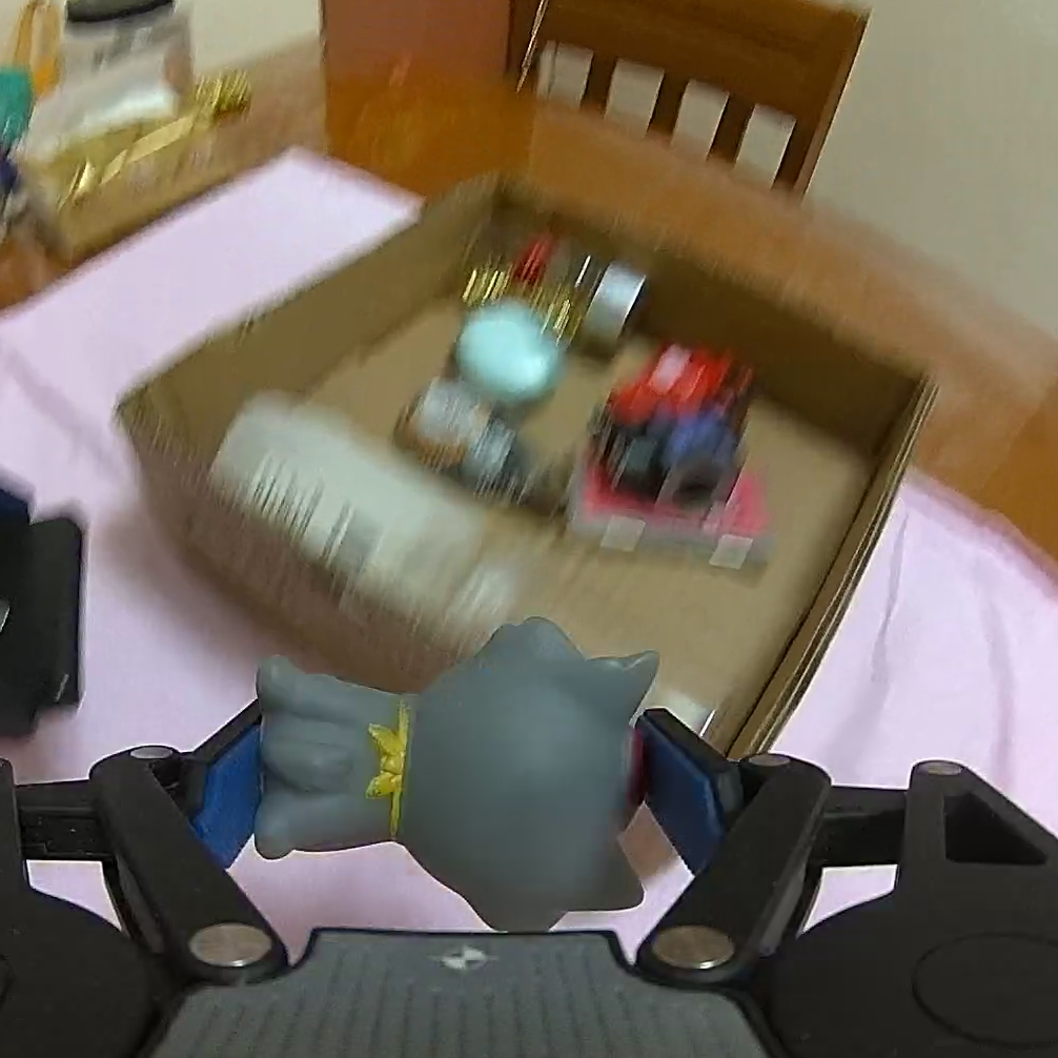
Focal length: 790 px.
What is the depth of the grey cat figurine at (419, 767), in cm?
13.1
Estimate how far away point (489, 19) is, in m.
1.866
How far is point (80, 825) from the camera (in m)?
0.087
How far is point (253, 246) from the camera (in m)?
0.457
